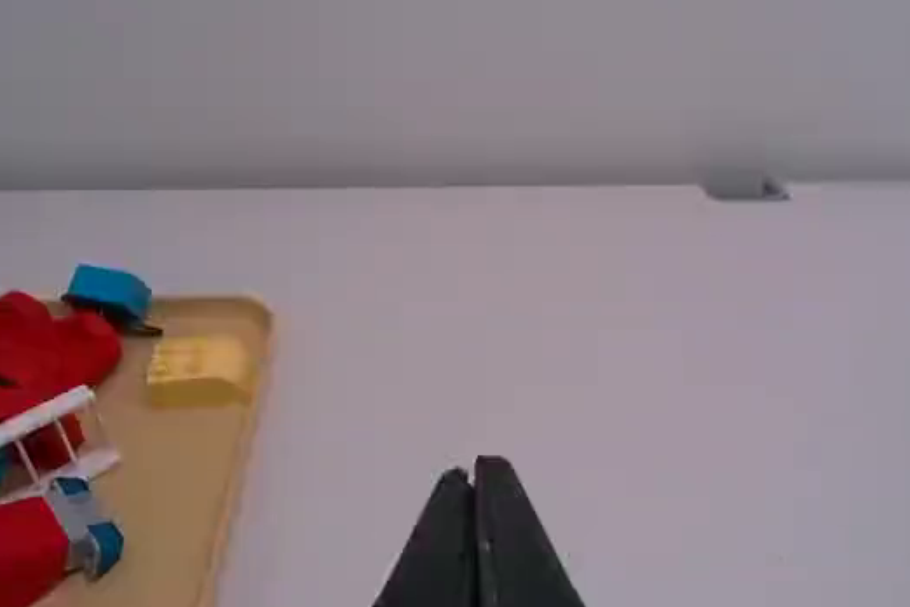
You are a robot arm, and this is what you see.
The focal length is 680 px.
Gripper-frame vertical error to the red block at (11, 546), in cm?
down 14.3

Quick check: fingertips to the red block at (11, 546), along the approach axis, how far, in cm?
11.3

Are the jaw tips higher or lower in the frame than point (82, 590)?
higher

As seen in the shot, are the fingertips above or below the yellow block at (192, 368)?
below

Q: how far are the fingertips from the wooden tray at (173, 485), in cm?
27.1

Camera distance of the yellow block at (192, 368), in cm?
35.3

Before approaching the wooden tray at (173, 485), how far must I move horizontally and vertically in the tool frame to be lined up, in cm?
left 14.0, down 16.3

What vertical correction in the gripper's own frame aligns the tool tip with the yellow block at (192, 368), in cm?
down 13.7

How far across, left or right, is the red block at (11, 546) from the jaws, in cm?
left 17.8

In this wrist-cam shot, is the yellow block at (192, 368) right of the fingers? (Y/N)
N

